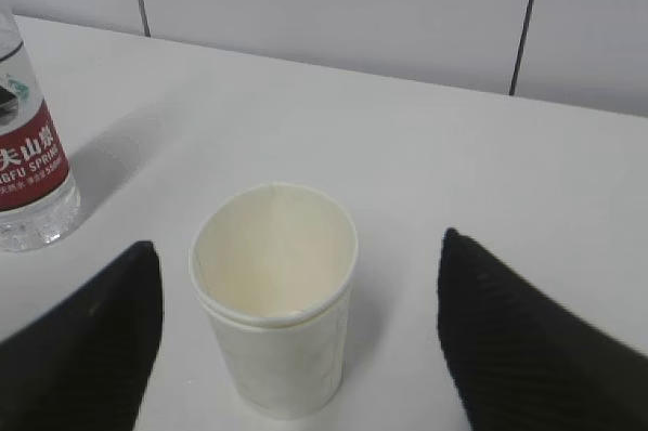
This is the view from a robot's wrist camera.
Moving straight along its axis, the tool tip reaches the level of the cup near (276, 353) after 51 millimeters.
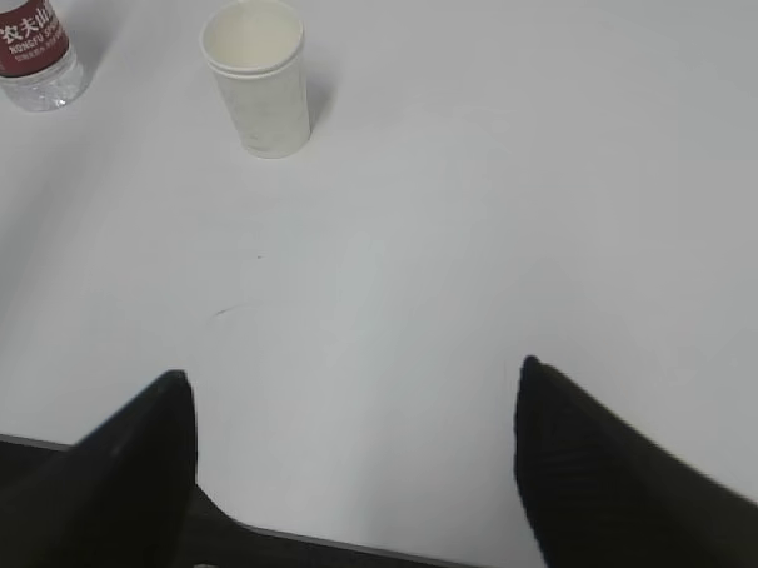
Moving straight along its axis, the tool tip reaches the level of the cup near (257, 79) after 309 millimeters.
